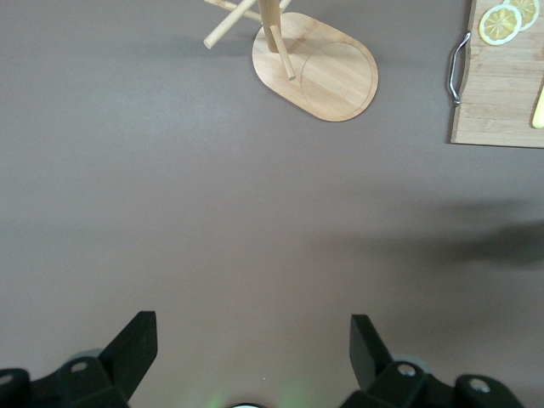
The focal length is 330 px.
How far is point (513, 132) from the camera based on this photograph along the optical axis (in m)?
0.550

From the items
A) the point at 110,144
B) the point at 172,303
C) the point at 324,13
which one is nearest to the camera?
the point at 324,13

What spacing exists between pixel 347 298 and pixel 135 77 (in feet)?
1.822

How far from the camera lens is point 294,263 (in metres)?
0.621

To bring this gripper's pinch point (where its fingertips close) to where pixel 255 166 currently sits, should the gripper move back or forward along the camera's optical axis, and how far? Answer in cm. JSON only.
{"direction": "forward", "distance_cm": 42.5}

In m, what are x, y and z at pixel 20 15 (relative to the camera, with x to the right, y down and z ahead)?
(-0.428, -0.323, 0.553)

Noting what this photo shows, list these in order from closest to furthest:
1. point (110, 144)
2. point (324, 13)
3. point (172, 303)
point (324, 13)
point (110, 144)
point (172, 303)

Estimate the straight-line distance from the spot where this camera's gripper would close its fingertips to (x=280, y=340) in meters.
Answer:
0.529

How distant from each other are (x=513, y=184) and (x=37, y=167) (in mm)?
862

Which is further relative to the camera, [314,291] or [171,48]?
[314,291]

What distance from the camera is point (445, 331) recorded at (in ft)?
2.091

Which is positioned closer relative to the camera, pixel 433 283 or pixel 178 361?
pixel 433 283

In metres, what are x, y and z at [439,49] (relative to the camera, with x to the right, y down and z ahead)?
(0.274, -0.262, 0.542)

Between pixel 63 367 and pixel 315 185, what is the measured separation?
0.516 m

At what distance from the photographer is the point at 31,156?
0.599m

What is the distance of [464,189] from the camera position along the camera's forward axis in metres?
0.585

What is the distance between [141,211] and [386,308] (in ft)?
1.641

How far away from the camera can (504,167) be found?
0.575 m

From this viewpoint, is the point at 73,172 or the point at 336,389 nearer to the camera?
the point at 73,172

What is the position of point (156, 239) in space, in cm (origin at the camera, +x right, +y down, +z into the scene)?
(-22.3, 6.0, 62.1)

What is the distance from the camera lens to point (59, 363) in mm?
679

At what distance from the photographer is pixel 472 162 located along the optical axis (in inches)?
22.66

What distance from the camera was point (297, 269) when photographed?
0.623m

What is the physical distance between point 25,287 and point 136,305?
22.5 cm

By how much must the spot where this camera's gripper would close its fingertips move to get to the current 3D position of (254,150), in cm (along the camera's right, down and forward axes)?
(-2.5, -16.4, 41.9)

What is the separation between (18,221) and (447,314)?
0.842 metres

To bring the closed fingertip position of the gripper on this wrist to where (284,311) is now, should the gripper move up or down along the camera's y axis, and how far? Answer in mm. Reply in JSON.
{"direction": "down", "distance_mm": 140}
